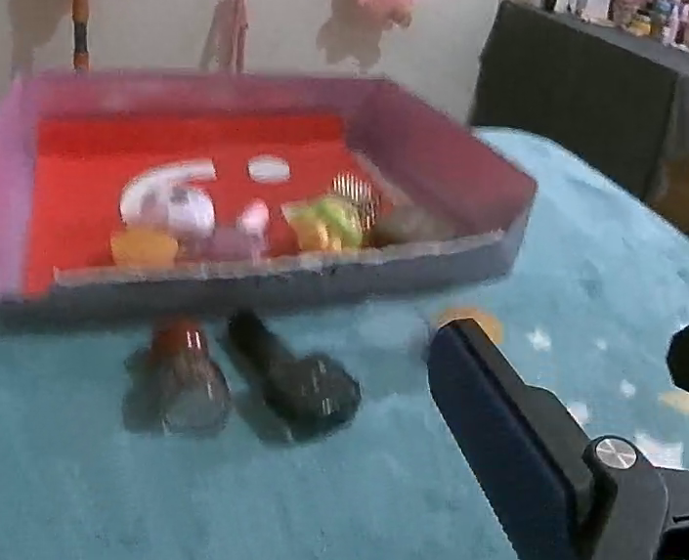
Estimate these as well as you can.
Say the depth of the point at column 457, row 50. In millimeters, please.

About 1608 millimeters.

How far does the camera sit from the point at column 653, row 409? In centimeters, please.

Maybe 29.7 centimeters.

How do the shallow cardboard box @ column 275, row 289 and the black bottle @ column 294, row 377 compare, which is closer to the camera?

The black bottle, I think.

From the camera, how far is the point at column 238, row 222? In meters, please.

0.358 meters.

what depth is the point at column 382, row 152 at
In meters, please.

Maybe 0.517 meters.

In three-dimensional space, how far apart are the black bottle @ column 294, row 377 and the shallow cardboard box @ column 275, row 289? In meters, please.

I'd say 0.059 meters.

